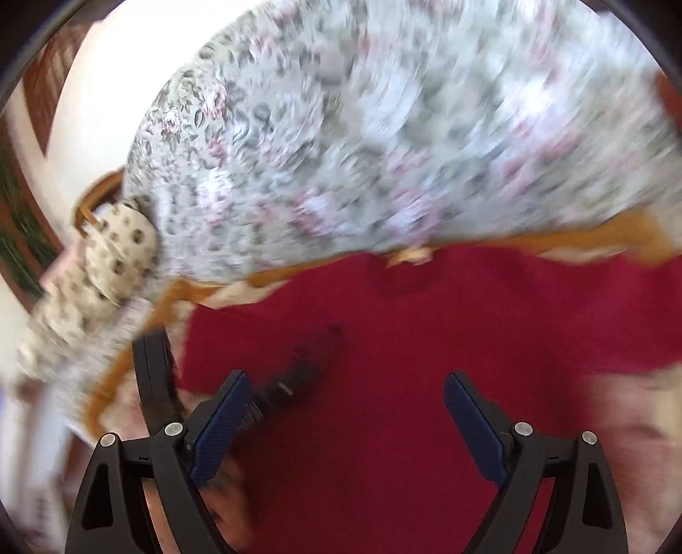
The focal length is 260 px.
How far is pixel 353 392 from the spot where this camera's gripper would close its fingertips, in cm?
10.1

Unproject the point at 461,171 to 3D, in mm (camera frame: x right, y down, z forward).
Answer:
(157, -173, 293)

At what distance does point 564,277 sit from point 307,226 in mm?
371

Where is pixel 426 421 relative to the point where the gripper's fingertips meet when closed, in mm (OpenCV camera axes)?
(62, 53, 48)

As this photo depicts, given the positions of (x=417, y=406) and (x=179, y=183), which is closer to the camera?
(x=417, y=406)

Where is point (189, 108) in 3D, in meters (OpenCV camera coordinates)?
(-0.327, -0.414, 0.374)

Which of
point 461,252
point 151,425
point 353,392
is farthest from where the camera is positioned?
point 461,252

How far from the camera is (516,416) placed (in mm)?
147

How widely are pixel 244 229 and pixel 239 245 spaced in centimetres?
3.9

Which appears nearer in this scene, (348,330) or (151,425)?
(151,425)

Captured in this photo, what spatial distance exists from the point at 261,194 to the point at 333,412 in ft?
1.25

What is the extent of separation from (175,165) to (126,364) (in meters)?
0.47

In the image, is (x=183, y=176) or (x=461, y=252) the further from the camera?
(x=183, y=176)

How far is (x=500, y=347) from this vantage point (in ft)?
0.63

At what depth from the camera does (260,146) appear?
39.6 centimetres

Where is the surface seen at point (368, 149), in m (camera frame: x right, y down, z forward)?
(0.036, -0.219, 0.330)

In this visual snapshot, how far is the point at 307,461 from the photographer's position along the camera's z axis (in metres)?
0.19

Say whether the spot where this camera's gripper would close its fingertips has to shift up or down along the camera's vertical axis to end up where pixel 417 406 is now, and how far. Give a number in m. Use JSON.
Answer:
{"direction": "down", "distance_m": 0.045}

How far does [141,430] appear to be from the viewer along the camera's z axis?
0.30 m

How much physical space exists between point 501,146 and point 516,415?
12.50 inches

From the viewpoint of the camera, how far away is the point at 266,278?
1.540ft

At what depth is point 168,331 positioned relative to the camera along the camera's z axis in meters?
0.48

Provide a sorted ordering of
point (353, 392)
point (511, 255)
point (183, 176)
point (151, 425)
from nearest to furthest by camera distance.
point (151, 425) → point (353, 392) → point (511, 255) → point (183, 176)

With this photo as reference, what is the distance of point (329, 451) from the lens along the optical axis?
0.19 meters

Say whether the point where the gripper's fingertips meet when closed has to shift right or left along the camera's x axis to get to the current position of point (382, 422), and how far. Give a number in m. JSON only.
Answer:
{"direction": "right", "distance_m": 0.030}

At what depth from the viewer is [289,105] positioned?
0.34 meters

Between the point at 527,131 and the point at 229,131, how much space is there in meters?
0.50
